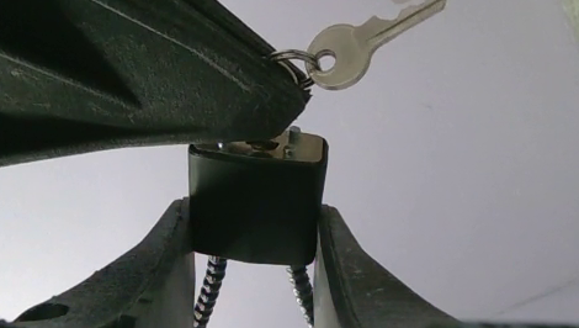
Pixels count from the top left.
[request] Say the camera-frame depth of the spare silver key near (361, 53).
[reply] Somewhere near 11.7 cm.
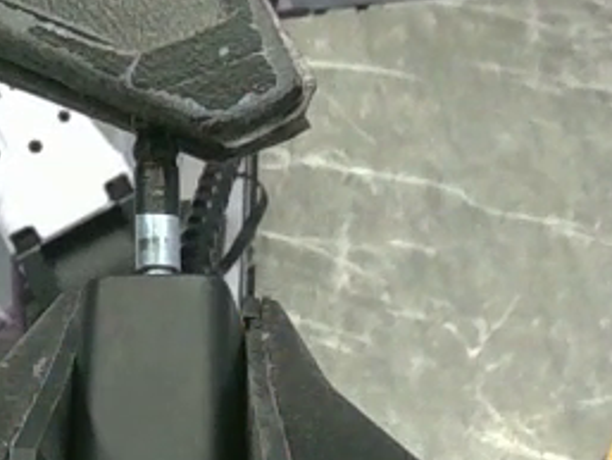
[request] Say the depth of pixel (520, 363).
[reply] Somewhere near 55.1 cm.
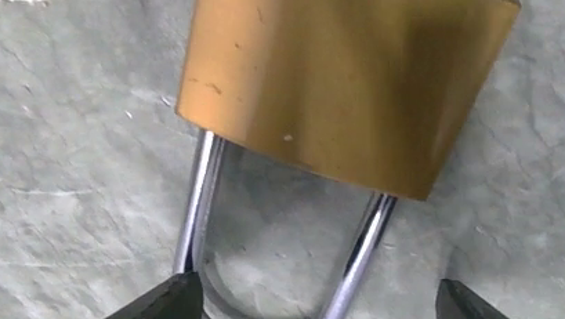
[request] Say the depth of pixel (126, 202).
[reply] Somewhere near 16.0 cm.
